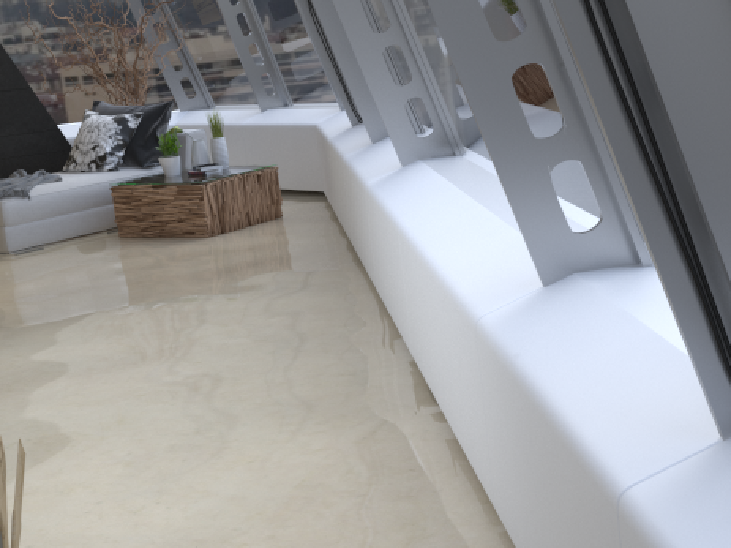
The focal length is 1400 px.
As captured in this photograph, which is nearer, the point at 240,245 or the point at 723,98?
the point at 723,98

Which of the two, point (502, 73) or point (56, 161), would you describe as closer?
point (502, 73)

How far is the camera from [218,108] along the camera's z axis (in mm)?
14088

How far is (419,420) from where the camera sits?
5303mm

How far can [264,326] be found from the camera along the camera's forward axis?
7293mm

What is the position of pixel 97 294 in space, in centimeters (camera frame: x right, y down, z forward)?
(-163, 12, 878)

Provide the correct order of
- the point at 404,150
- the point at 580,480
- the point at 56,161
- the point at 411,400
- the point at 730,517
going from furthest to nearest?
the point at 56,161 → the point at 404,150 → the point at 411,400 → the point at 580,480 → the point at 730,517

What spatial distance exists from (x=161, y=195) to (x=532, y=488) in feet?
25.0

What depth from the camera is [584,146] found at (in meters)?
3.96

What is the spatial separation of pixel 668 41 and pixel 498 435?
1.79m

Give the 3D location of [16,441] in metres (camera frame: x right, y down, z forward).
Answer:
(-1.38, 0.66, 5.74)

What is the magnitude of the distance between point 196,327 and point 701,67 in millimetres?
5387

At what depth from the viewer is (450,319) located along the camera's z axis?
4575mm

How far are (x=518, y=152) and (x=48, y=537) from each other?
1967 millimetres

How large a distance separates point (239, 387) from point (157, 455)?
87cm

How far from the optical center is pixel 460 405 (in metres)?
4.63

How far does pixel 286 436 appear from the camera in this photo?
17.5ft

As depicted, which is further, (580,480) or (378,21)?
(378,21)

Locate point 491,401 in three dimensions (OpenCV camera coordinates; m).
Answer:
(0.35, 0.36, 3.91)

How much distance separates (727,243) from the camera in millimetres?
2364

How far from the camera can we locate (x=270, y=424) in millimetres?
5519

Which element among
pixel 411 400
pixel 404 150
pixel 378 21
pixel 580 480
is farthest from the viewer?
pixel 378 21

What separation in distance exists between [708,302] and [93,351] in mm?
5134
